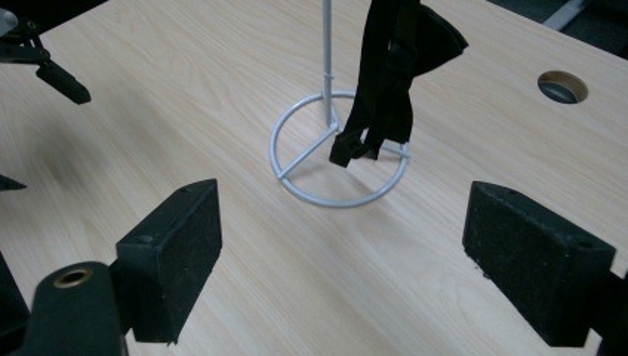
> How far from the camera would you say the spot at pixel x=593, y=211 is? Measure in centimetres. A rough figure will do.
Estimated at 28 centimetres.
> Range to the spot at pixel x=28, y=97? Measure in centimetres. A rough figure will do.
The depth is 38 centimetres.
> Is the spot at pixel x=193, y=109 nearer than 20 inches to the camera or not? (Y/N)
Y
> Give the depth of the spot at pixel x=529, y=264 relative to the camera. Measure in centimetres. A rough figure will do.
The spot at pixel x=529, y=264 sits about 7 centimetres away.
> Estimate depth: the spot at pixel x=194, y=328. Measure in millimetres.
Maybe 246 millimetres.
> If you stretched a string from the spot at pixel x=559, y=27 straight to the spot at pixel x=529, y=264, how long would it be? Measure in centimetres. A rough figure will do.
approx 163 centimetres
